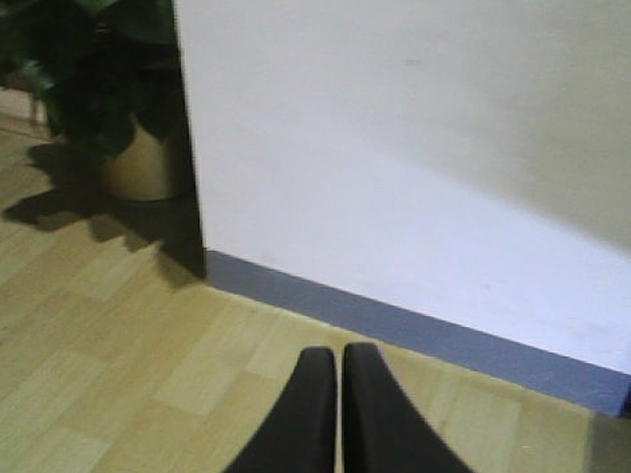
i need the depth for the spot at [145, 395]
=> about 128.8 centimetres
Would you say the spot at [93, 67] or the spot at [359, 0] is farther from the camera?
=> the spot at [93, 67]
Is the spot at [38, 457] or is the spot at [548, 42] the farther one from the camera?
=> the spot at [38, 457]
